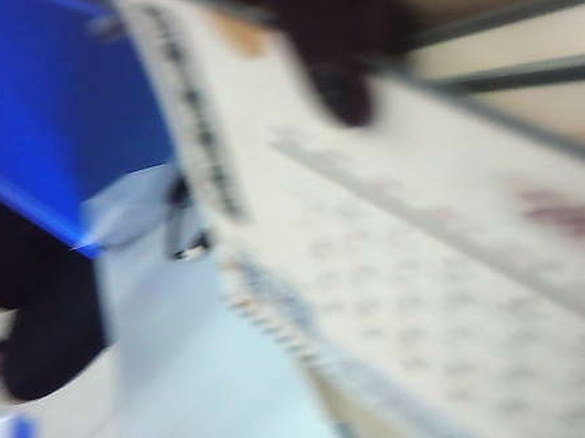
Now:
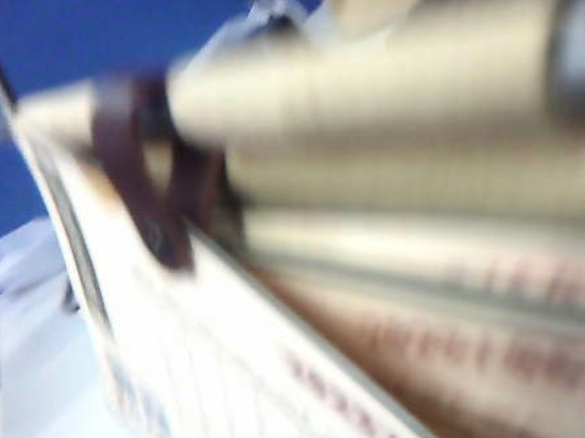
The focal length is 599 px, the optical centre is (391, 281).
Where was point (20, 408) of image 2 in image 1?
[135, 351]
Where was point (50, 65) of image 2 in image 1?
hidden
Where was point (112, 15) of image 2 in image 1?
out of view
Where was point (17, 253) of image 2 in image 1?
[119, 205]
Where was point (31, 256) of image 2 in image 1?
[131, 208]
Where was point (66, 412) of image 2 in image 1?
[181, 351]
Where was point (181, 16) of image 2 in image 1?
out of view
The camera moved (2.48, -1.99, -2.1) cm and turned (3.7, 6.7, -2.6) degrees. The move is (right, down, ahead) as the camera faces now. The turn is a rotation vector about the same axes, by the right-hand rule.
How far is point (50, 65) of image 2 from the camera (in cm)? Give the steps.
Match in image 1: hidden, so can't triangulate
Estimated depth ≈ 48.9 cm
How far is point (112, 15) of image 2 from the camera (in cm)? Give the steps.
Match in image 1: out of view, so can't triangulate
Estimated depth ≈ 50.0 cm
